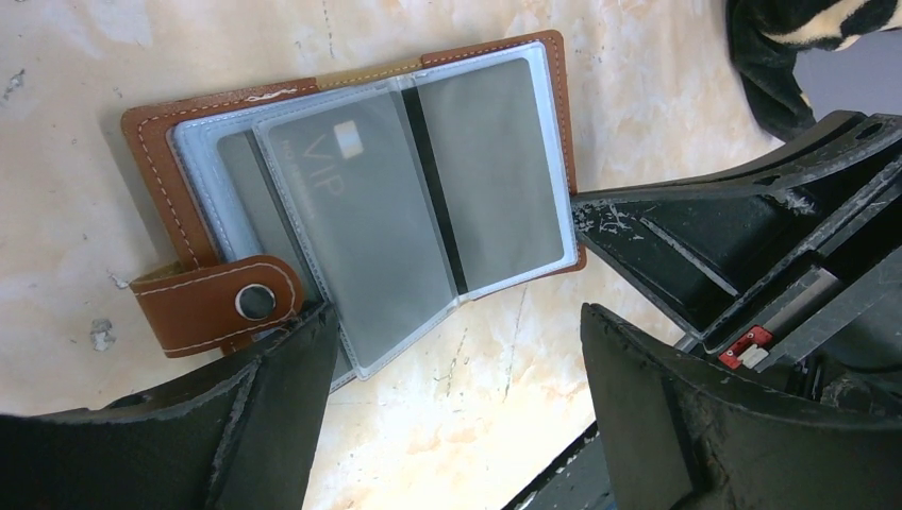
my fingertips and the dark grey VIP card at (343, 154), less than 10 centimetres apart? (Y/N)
Y
